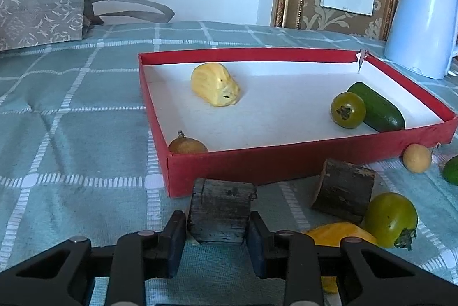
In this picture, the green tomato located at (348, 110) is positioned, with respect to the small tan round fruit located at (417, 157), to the left.
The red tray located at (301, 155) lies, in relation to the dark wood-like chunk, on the right side of it in the image.
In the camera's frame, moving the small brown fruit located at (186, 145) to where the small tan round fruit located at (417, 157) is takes 19.0 cm right, 1.1 cm down and 3.1 cm forward.
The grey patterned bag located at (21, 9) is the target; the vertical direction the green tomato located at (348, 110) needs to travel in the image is up.
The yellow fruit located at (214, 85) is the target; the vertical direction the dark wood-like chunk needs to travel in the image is up.
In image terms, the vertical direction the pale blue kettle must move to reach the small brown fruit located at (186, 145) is down.
